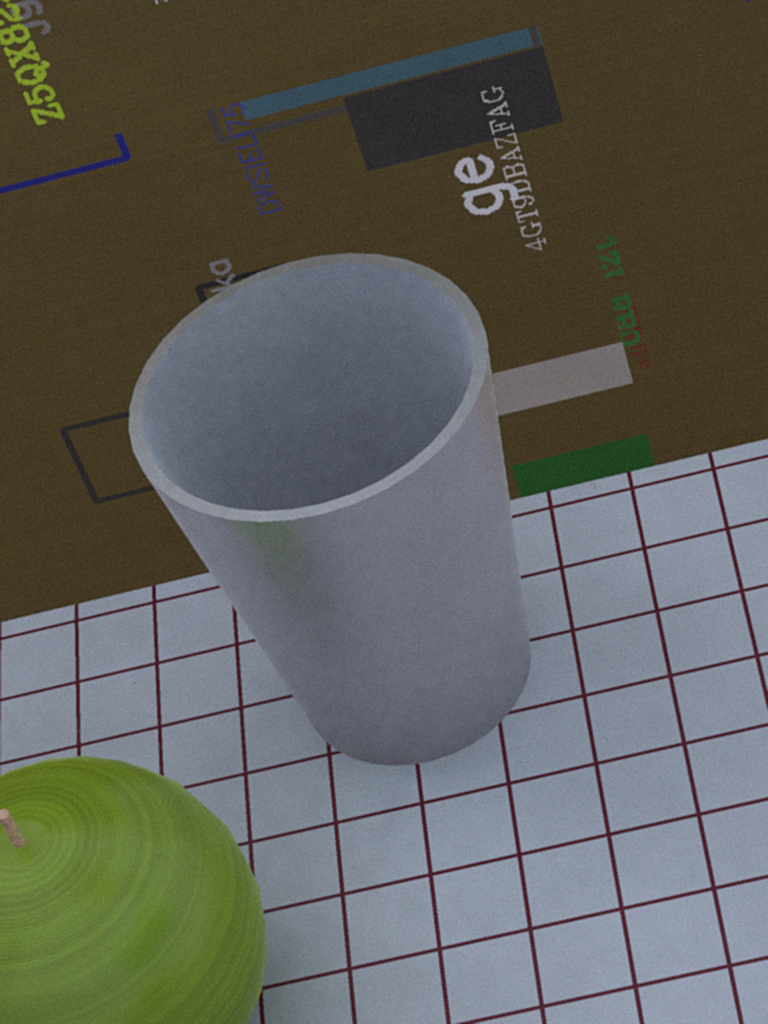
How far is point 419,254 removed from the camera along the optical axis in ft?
3.670

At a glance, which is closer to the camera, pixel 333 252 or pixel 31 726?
pixel 31 726

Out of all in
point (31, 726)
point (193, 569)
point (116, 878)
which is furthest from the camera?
point (193, 569)

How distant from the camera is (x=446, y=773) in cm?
68.2

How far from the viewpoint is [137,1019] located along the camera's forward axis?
1.939 feet

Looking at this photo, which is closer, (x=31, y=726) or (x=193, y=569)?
(x=31, y=726)

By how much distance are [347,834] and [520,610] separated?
0.214 feet

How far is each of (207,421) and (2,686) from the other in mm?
109

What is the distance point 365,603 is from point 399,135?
0.471 m

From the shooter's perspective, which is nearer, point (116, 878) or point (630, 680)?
point (116, 878)

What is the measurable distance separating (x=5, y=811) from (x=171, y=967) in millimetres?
46

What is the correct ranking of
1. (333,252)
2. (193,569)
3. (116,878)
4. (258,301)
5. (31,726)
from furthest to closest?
(193,569) > (333,252) > (31,726) > (258,301) > (116,878)

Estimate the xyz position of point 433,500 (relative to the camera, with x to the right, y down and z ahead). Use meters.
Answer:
(0.010, -0.002, 0.618)

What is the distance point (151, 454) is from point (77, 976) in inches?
4.57

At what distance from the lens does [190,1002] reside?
59.7 centimetres

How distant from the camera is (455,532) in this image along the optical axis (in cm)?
63.1

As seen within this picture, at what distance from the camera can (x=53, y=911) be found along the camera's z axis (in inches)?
23.24

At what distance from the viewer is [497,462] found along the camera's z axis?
0.641 meters

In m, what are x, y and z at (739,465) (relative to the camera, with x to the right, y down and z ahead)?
(0.088, -0.011, 0.724)

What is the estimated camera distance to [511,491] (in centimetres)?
121.5

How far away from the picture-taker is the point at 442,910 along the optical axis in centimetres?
65.6

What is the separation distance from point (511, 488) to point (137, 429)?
0.586 m

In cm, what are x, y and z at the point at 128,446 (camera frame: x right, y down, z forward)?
(-10.3, -2.6, 117.8)
